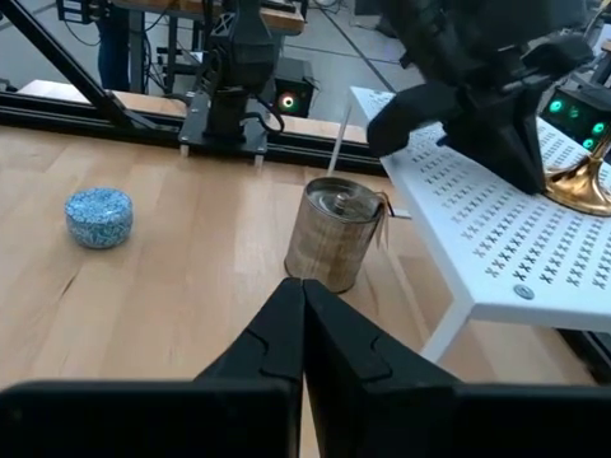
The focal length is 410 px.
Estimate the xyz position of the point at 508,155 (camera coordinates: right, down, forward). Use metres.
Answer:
(0.150, -0.055, 0.323)

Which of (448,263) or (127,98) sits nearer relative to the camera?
(448,263)

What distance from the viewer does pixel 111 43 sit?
5.331 feet

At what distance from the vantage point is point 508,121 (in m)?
0.32

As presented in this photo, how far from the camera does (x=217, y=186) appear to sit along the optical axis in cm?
52.0

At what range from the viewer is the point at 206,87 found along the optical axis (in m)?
0.55

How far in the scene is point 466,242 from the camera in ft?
0.80

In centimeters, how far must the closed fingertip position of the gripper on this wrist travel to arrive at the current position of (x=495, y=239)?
18.0

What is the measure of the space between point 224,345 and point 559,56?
1.112 ft

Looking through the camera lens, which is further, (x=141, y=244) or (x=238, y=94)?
(x=238, y=94)

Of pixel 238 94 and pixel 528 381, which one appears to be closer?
pixel 528 381

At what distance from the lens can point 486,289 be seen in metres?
0.21

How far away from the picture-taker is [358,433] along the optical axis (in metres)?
0.06

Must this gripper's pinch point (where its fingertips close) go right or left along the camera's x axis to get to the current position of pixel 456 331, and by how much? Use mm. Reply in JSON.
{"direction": "right", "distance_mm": 78}

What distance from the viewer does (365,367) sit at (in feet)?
0.21

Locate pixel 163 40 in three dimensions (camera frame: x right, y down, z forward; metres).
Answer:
(-1.015, -1.351, 2.846)

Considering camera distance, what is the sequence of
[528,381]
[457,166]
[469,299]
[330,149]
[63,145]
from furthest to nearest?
[330,149], [63,145], [528,381], [457,166], [469,299]

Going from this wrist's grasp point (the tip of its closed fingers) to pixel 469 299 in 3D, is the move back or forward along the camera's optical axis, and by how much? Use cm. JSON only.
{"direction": "forward", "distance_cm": 9.9}

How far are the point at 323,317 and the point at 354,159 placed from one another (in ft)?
1.84

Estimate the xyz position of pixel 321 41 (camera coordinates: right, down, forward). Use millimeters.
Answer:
(187, -2347, 5182)

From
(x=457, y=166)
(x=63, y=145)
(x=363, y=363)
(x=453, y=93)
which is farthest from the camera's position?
(x=63, y=145)

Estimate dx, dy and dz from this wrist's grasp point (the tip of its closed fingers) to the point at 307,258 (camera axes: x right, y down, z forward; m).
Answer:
(0.001, 0.010, 0.281)

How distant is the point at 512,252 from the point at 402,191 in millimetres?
80

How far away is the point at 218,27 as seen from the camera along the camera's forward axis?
1.672 ft

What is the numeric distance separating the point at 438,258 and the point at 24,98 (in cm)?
61.9

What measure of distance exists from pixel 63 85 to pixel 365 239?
611mm

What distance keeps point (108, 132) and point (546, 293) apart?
547 millimetres
